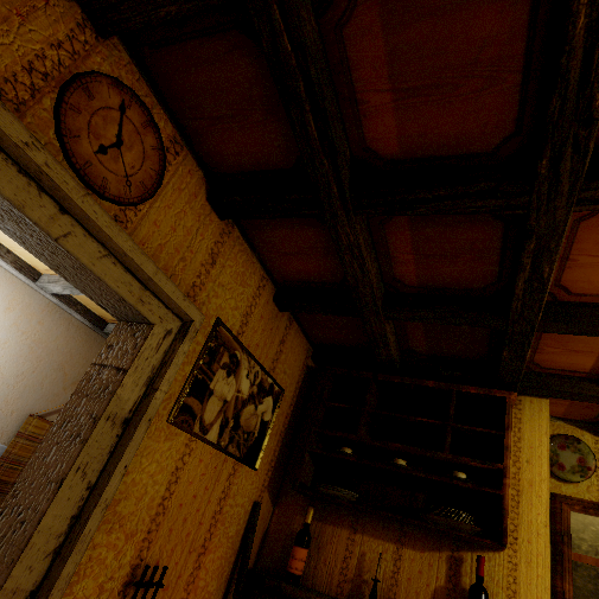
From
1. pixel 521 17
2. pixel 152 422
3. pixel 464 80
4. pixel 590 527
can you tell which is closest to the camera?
pixel 521 17

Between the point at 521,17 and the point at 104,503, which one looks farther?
the point at 104,503

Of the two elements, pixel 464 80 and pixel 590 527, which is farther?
pixel 590 527

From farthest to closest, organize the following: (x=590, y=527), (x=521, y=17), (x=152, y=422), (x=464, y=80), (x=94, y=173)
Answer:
(x=590, y=527) → (x=152, y=422) → (x=94, y=173) → (x=464, y=80) → (x=521, y=17)

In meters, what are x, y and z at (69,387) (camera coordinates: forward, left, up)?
(4.19, 2.43, -0.96)

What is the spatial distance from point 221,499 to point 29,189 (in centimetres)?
184

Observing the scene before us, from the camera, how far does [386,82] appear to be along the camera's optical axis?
1.36 metres

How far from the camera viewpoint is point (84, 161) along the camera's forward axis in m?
1.44

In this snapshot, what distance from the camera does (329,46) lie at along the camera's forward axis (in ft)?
4.40

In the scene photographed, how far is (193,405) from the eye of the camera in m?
1.97

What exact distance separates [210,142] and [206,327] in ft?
2.95

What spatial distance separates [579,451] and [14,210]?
374cm

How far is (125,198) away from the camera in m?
1.58

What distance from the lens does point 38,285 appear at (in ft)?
12.4

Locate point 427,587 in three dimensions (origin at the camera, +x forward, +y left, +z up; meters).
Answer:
(2.18, -0.80, -1.80)

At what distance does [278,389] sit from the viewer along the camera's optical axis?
2752mm

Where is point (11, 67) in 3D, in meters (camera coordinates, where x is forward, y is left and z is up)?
(1.24, 0.84, 0.67)

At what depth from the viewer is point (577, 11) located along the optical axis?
95cm

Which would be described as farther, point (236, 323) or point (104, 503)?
point (236, 323)

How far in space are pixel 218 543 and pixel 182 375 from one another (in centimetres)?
113

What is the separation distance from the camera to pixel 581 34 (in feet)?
3.21

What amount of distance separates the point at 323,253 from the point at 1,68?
58.1 inches

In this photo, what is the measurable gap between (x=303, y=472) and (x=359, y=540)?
591 mm
